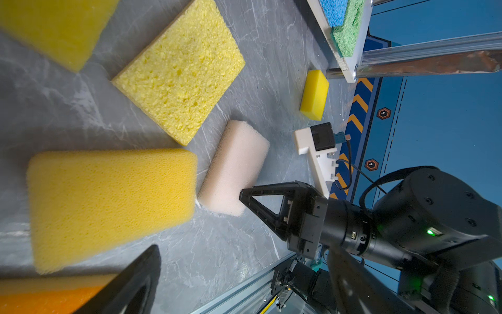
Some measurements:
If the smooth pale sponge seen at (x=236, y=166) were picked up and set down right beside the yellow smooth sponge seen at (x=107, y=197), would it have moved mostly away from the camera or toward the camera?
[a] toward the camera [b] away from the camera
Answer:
[a] toward the camera
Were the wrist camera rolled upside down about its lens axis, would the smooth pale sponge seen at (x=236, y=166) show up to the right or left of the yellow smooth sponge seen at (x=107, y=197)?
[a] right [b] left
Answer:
[b] left
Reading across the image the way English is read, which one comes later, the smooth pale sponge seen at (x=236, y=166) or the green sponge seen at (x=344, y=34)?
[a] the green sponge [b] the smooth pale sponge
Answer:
[a] the green sponge
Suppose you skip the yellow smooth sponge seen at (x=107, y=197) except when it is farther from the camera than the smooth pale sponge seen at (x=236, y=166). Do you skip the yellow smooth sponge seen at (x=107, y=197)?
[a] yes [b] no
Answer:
[a] yes
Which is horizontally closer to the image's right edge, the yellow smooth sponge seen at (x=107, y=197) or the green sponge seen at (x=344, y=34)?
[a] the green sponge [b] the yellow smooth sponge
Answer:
[a] the green sponge
